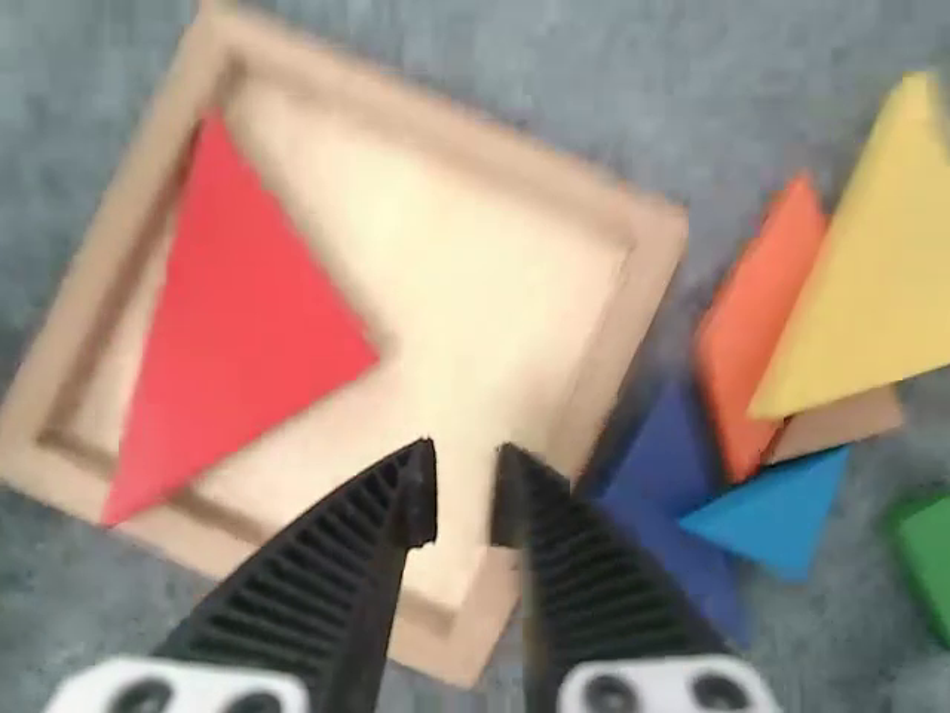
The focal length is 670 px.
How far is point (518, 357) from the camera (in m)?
0.163
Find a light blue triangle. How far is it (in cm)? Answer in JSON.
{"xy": [766, 507], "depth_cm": 15.4}
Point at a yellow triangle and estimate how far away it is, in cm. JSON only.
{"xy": [876, 284], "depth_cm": 15.1}
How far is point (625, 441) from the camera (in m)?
0.165
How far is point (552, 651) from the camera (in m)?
0.082
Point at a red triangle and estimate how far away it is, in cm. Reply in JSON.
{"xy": [224, 327], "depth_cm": 15.8}
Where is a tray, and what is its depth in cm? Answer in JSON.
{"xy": [640, 290], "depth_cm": 15.8}
